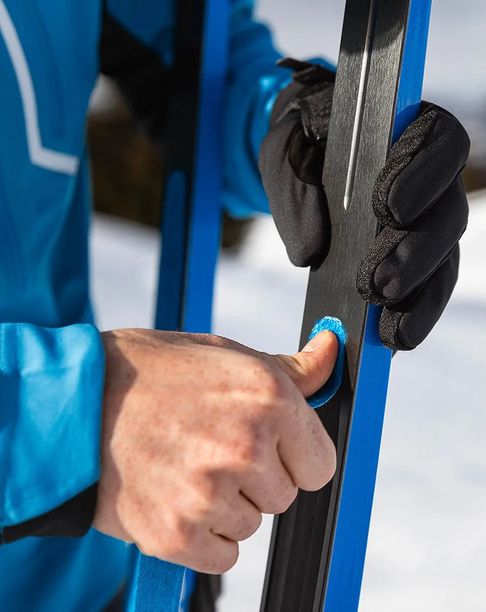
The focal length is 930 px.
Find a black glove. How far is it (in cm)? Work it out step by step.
Location: (395, 201)
Opposite edges: (283, 62), (447, 302)
Apparent size = sqrt((447 - 283)**2 + (302 - 62)**2) = 291 px
Physical size ~ 17.5 cm
Distance = focal length * physical size / apparent size = 930 * 17.5 / 291 = 55.9 cm
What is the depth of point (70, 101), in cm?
77.1
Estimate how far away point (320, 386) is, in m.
0.557
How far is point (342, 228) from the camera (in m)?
0.572
